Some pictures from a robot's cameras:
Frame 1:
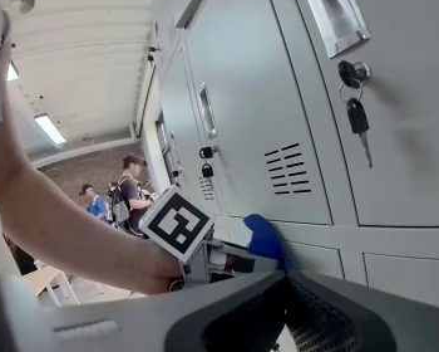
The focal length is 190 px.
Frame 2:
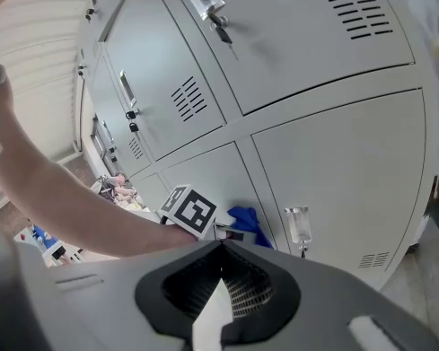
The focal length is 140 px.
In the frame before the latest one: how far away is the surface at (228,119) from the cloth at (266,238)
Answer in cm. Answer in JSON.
{"result_cm": 20.1}

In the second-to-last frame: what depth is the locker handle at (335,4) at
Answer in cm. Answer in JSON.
{"result_cm": 11.3}

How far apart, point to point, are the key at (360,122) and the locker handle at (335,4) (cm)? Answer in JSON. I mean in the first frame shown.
{"result_cm": 12.0}

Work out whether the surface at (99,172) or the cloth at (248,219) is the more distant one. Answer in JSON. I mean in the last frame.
{"result": "surface at (99,172)"}

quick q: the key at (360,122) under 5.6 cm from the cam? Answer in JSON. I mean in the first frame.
{"result": false}

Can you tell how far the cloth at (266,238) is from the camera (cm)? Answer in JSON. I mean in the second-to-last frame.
{"result_cm": 26.2}

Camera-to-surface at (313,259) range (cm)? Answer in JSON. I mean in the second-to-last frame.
{"result_cm": 21.8}

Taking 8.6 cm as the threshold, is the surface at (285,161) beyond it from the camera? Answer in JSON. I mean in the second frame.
{"result": true}

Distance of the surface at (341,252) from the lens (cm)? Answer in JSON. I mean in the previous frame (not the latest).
{"result_cm": 17.3}

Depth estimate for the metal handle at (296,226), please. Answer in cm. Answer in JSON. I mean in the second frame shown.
{"result_cm": 23.9}

